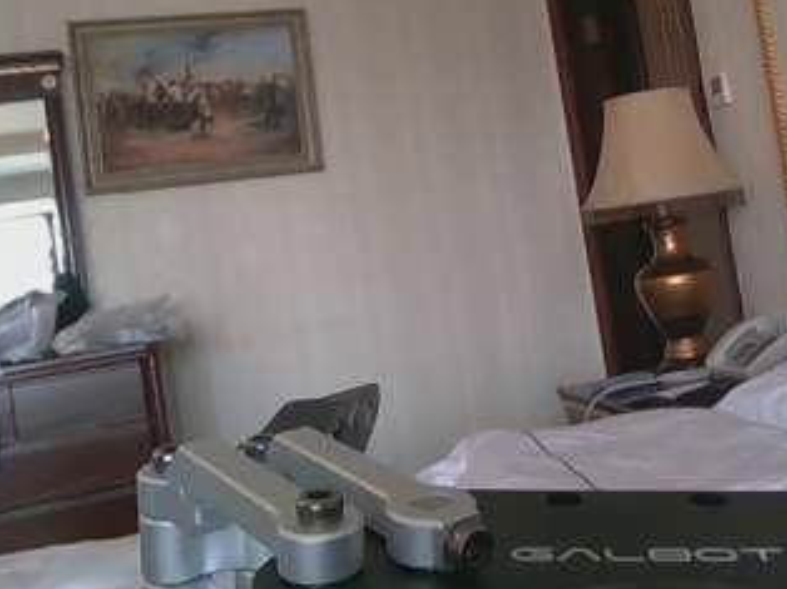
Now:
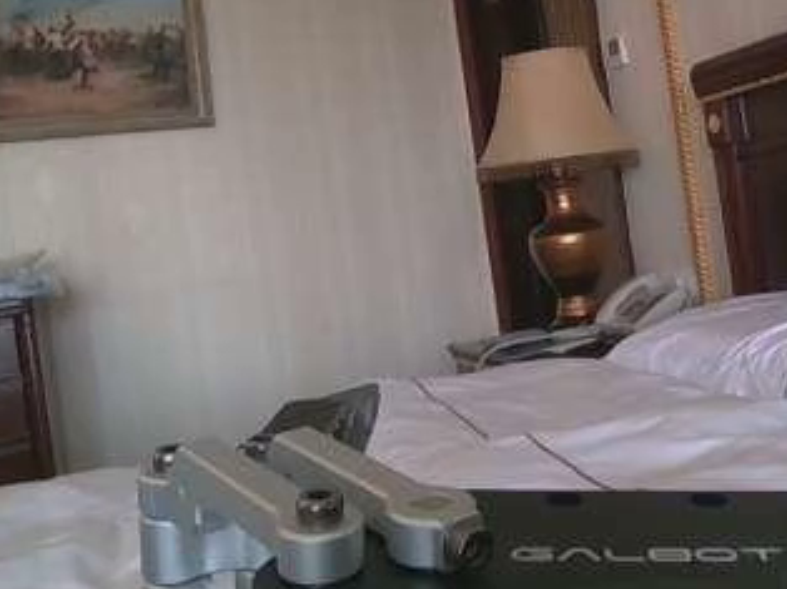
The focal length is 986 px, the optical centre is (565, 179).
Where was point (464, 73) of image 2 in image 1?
[566, 115]
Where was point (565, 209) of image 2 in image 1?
[670, 250]
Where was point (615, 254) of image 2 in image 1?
[723, 295]
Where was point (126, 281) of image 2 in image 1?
[243, 324]
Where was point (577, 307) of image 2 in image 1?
[685, 349]
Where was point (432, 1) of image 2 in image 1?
[532, 42]
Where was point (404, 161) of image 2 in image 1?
[508, 201]
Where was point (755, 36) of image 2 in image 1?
out of view
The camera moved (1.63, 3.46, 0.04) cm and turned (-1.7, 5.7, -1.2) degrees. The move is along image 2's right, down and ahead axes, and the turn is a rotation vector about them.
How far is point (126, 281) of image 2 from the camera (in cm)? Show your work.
In image 1: (243, 324)
Lens distortion: small
With the camera's turn undone = (243, 324) rotated by (1.7, -5.7, 1.2) degrees = (129, 291)
Parallax in y = 291 - 281 = 10 px
Pixels from centre = 291 - 179 = 112 px
Depth = (focal length * move down - pixels from centre * move ahead) / parallax = (986 * 3.46 - 112 * 0.04) / 10 = (3411.56 - 4.48) / 10 = 3407.08 / 10 = 340.7 cm
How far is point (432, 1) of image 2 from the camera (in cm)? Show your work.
In image 1: (532, 42)
Lens distortion: small
With the camera's turn undone = (532, 42) rotated by (1.7, -5.7, 1.2) degrees = (436, 9)
Parallax in y = 9 - 1 = 8 px, too small to triangulate
Depth by eye ≈ 388.8 cm
